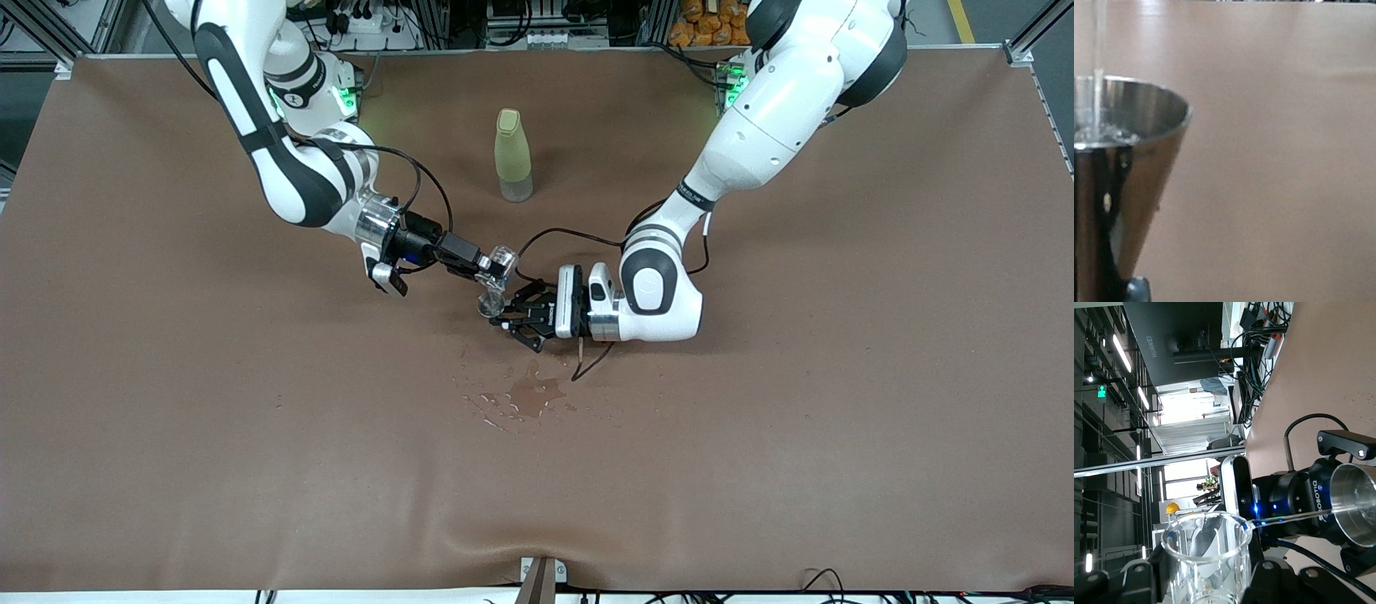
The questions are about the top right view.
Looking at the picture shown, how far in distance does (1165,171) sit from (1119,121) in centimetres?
3.1

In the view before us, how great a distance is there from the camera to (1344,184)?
1.643 ft

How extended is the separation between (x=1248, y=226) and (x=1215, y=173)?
8.4 centimetres

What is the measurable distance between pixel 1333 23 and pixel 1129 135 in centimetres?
100.7

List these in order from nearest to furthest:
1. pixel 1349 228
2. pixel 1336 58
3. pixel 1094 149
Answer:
pixel 1094 149
pixel 1349 228
pixel 1336 58

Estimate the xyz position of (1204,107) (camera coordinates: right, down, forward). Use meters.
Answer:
(-0.025, -0.050, 0.636)

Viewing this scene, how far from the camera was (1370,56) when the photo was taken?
0.888 metres

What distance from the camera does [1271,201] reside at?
0.459 meters

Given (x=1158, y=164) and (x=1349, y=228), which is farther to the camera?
(x=1349, y=228)

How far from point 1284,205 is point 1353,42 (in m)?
0.580

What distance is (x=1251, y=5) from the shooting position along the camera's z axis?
1.212m

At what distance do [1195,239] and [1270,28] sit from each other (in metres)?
0.703

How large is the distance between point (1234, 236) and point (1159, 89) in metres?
0.282

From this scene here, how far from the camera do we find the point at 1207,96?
0.667 m

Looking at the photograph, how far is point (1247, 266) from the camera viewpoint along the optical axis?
0.380 metres

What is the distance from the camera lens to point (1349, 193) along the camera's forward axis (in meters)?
0.485

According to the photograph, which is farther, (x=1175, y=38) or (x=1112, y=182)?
(x=1175, y=38)

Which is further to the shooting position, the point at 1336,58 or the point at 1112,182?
the point at 1336,58

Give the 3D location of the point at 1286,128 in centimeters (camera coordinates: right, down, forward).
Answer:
(6.1, -2.4, 60.0)

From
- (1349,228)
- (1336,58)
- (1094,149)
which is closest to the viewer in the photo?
(1094,149)

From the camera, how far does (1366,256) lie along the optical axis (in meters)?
0.406

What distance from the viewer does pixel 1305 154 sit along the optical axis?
1.799 ft

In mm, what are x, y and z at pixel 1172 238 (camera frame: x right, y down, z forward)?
(-38, 61, 398)
